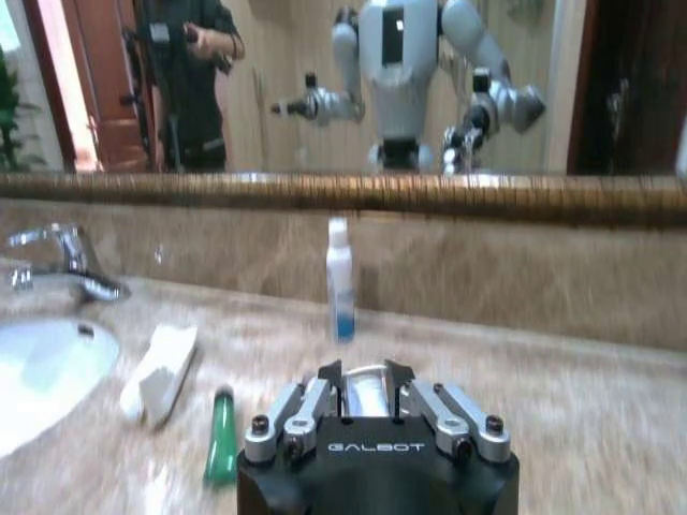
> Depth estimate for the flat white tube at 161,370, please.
Approximately 42.4 centimeters.
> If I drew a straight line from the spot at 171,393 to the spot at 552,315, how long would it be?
Just about 52.3 centimeters.
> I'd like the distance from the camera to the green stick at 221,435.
Looks like 38.2 centimeters.
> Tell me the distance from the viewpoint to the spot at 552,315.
49.6 centimeters.
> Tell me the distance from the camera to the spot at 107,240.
The spot at 107,240 sits about 77.1 centimeters away.
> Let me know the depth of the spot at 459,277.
Its depth is about 52.8 centimeters.
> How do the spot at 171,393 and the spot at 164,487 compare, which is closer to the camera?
The spot at 164,487 is closer.
